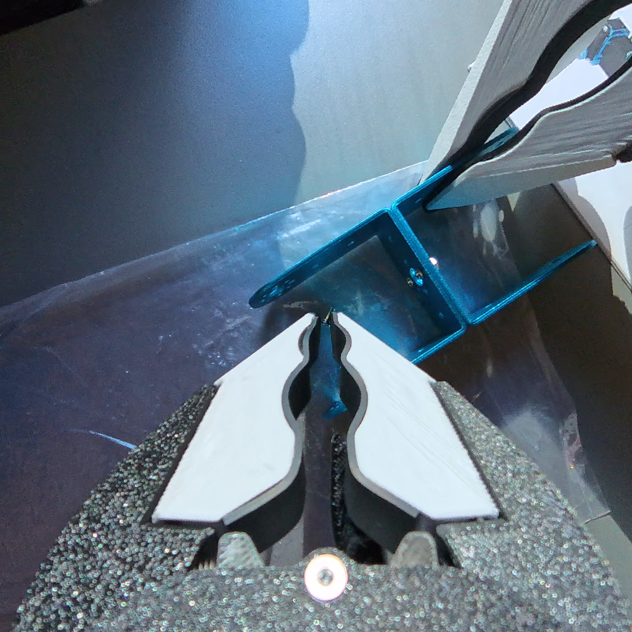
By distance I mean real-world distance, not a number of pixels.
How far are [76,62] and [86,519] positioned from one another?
194 millimetres

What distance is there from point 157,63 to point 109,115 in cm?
3.1

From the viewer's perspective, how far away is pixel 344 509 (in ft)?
0.477

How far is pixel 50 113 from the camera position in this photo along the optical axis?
6.69 inches

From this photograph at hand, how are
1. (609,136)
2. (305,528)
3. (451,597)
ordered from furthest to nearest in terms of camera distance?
(305,528) → (609,136) → (451,597)

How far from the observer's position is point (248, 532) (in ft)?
0.207

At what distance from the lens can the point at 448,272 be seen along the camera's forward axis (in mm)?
158

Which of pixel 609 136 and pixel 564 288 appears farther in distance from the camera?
pixel 564 288

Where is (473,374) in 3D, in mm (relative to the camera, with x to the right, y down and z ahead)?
(71, 28, 153)

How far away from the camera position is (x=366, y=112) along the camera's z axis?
16.9 centimetres

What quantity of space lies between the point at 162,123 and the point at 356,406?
152 millimetres

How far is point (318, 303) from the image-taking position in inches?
6.20

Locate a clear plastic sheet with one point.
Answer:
(137, 295)

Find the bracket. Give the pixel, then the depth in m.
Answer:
(419, 259), 0.134 m

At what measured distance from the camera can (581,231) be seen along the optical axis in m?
0.161

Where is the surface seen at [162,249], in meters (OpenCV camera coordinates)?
(-0.067, -0.027, 0.162)

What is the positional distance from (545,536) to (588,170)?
11.4 cm

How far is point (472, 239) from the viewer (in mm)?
160

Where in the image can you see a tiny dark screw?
(327, 323)

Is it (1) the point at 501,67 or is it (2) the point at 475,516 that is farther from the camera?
(1) the point at 501,67
